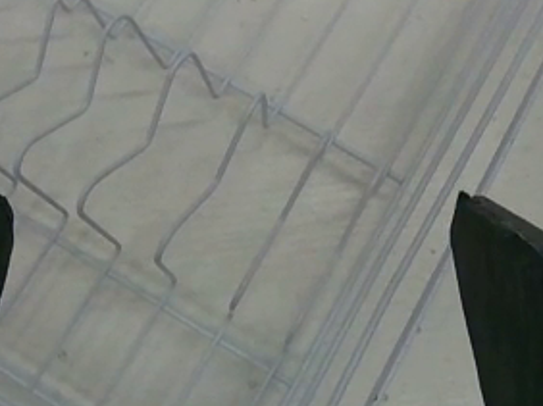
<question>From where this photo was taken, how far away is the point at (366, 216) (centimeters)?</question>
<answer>38.8 centimeters</answer>
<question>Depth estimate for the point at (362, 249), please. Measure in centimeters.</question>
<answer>38.6 centimeters</answer>
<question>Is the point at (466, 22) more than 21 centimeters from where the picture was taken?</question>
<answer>yep</answer>
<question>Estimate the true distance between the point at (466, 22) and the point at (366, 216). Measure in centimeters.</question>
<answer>12.3 centimeters</answer>
